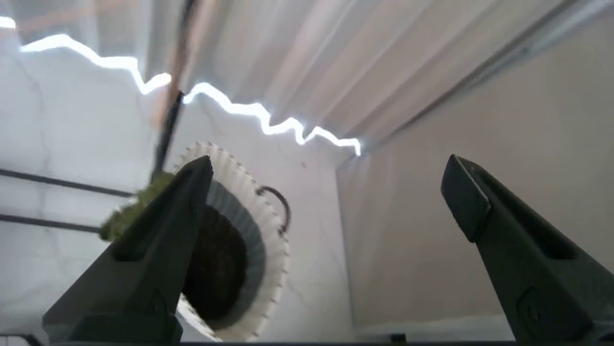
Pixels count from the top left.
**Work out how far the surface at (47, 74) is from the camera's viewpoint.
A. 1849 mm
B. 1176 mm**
B

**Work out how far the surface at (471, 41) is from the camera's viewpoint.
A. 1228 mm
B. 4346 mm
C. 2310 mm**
A

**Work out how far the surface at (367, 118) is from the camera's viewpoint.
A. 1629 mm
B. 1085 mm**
A

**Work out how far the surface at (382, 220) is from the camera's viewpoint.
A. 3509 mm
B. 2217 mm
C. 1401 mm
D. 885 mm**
C

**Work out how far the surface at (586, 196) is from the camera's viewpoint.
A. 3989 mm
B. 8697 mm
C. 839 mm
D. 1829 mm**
C

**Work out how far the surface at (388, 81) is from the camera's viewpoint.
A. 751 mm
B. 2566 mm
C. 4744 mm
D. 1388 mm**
D

